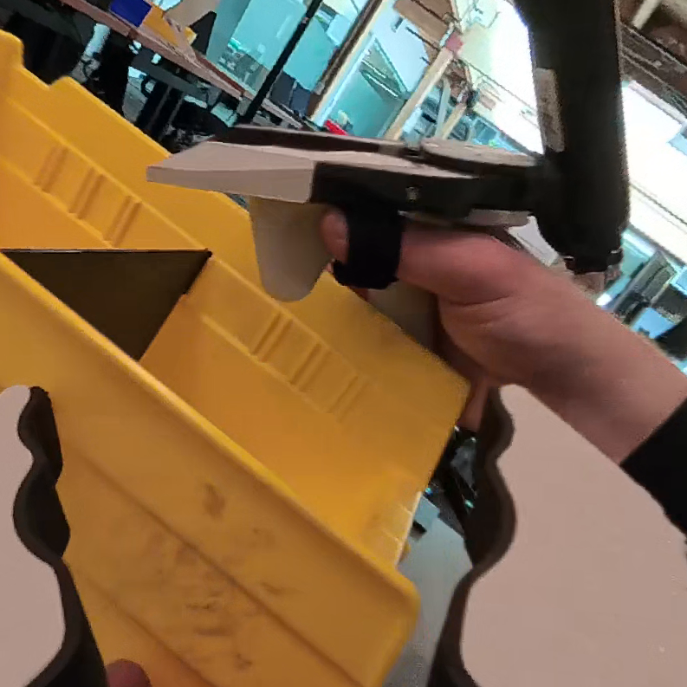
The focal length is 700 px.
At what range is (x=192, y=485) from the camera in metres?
0.13

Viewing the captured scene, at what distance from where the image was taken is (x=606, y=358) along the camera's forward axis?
300 millimetres

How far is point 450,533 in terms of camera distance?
1.455 feet

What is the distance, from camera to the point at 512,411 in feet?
0.38

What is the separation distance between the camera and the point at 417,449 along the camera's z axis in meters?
0.31

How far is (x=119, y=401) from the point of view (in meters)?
0.13

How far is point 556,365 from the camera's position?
30.1cm

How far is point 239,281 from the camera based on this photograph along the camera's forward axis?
1.089 feet
